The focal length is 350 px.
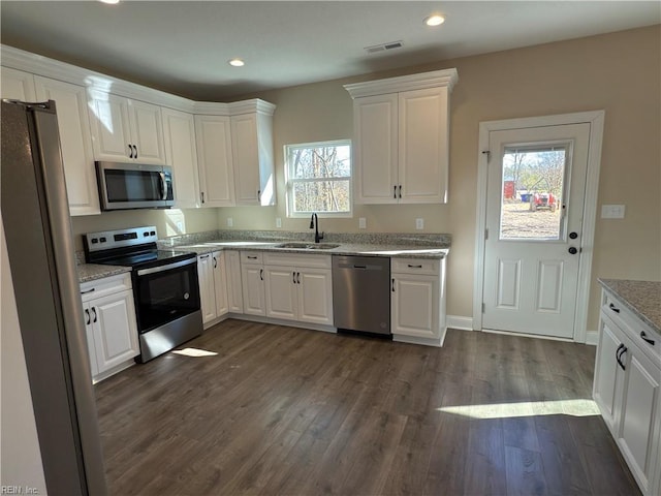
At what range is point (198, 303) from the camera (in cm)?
366

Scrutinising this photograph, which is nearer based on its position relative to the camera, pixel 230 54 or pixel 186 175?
pixel 230 54

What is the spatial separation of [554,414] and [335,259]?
211 cm

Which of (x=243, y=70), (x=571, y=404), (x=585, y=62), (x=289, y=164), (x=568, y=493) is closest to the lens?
(x=568, y=493)

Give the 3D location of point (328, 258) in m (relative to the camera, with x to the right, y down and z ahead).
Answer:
(-0.02, 0.11, 3.55)

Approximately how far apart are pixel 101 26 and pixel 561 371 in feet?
14.3

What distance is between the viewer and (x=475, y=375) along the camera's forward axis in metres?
2.79

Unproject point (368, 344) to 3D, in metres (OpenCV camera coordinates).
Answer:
(0.37, 0.94, 3.42)

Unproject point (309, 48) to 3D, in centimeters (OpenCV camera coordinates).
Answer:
(-18, -172, 303)

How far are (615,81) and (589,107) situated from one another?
0.84ft

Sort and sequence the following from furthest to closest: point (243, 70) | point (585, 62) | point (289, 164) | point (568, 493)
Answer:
point (289, 164) → point (243, 70) → point (585, 62) → point (568, 493)

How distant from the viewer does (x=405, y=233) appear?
380 cm

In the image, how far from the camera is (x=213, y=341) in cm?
356

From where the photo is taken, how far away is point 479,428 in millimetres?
2178

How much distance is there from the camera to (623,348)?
5.90ft

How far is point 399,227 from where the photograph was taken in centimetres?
383

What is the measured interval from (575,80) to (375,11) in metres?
1.92

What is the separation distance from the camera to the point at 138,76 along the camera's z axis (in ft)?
12.0

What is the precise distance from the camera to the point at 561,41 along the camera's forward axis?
120 inches

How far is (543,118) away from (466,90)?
2.42ft

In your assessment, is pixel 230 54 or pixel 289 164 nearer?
pixel 230 54

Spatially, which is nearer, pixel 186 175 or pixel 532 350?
pixel 532 350

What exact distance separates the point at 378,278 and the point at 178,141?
8.44ft
